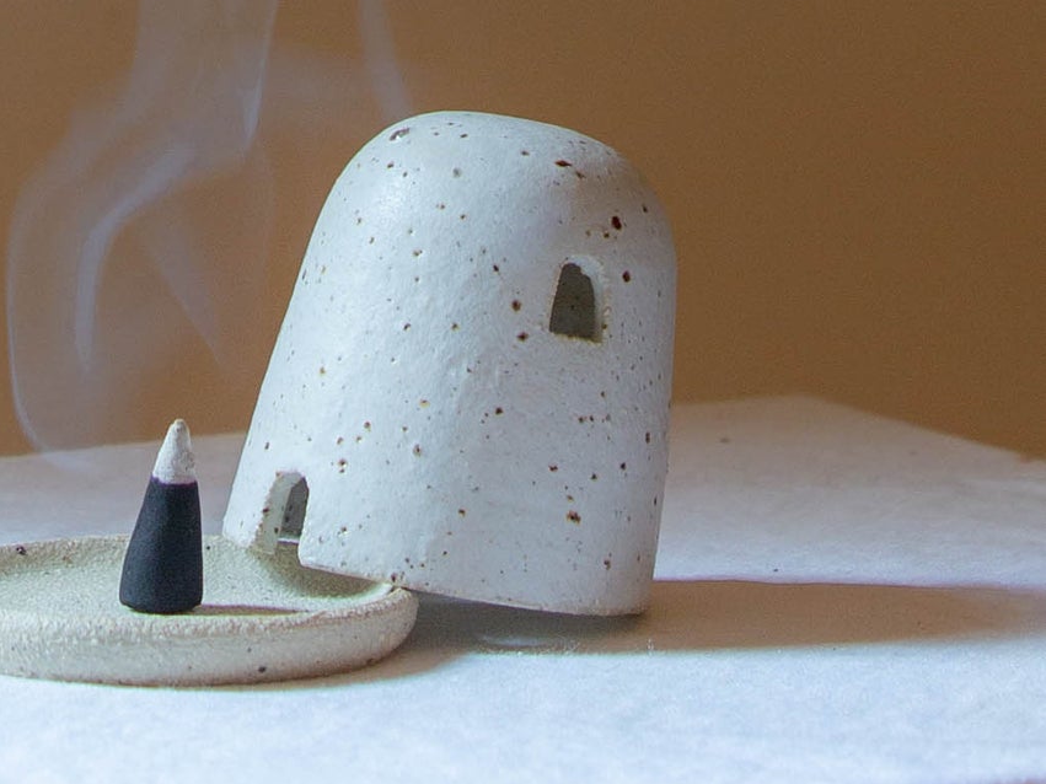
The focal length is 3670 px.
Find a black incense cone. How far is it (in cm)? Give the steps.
Pixel: (166, 535)
Opposite edges: (156, 615), (180, 419)
Span in the image = sqrt((180 - 156)^2 + (615 - 419)^2) = 197 px
Real span ≈ 3.3 cm
Depth = focal length * real span / span in the image = 3670 * 3.3 / 197 = 61.5 cm
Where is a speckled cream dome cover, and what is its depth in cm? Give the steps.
Pixel: (475, 372)
Opposite edges: (432, 589), (521, 121)
Span in the image = sqrt((521 - 432)^2 + (589 - 121)^2) = 476 px
Real span ≈ 8.4 cm
Depth = focal length * real span / span in the image = 3670 * 8.4 / 476 = 64.8 cm
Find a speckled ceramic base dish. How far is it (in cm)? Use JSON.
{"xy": [130, 643], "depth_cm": 59.3}
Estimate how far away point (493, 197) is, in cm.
64.8
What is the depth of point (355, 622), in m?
0.608
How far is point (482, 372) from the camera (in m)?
0.641
